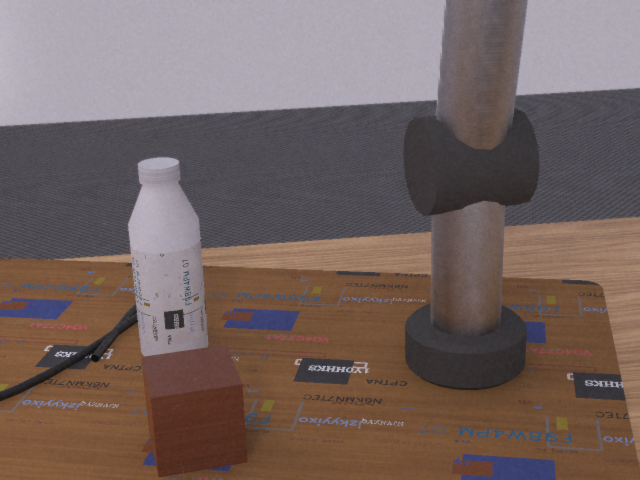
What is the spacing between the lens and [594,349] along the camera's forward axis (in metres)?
0.788

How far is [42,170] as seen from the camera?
4391mm

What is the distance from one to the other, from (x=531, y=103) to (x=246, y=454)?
15.698 ft

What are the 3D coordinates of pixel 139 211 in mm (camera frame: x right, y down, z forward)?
(-132, -21, 759)

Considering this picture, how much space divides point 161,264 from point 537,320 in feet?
1.005

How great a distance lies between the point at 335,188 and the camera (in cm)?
404.4

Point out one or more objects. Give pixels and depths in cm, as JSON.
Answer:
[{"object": "block", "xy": [194, 410], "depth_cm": 63.5}]

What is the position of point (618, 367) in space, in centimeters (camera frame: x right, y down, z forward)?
(21.9, 9.4, 76.0)

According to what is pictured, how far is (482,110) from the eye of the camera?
0.669m

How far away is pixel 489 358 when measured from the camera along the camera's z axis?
0.724 meters

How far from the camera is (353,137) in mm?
4733

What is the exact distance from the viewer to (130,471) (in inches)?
25.69

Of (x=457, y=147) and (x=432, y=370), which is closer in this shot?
(x=457, y=147)

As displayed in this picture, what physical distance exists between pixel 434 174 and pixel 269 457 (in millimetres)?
213

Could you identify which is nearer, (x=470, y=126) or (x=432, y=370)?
(x=470, y=126)

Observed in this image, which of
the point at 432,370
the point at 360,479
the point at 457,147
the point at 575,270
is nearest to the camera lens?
the point at 360,479

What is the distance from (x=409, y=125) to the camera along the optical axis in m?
0.719

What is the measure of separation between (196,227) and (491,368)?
23.8cm
